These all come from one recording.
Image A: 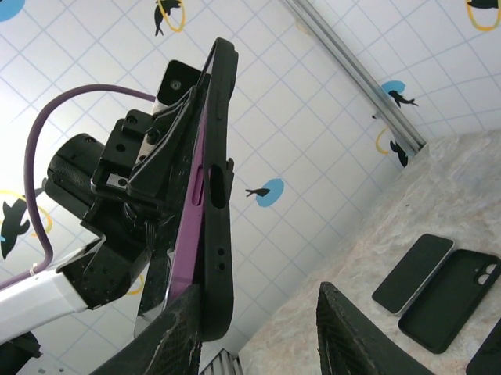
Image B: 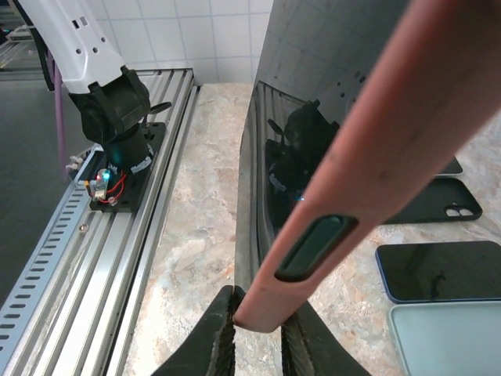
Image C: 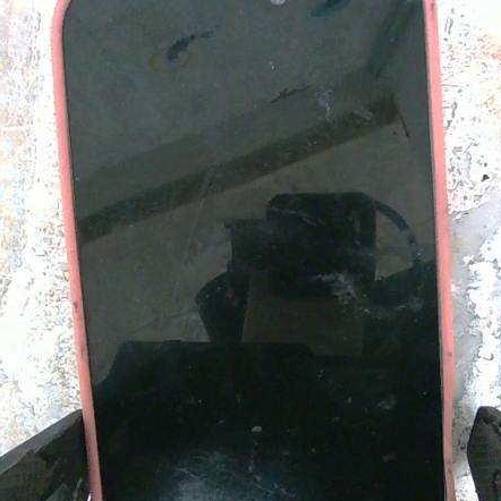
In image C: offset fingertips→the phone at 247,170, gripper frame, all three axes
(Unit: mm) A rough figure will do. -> left by 7mm, up by 54mm, forward by 13mm
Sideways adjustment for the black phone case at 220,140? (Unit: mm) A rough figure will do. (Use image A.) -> left by 16mm
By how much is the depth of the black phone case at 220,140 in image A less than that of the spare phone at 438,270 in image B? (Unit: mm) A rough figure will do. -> 214mm
